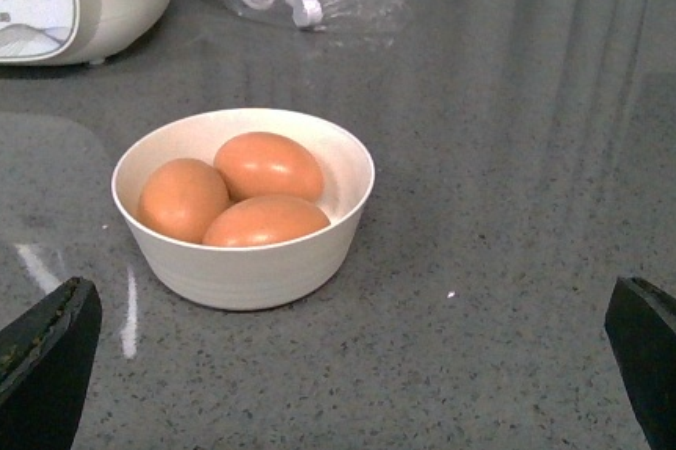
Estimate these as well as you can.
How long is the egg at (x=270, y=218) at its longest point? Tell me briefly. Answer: close to 5.0cm
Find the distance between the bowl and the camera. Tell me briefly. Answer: 25.2cm from the camera.
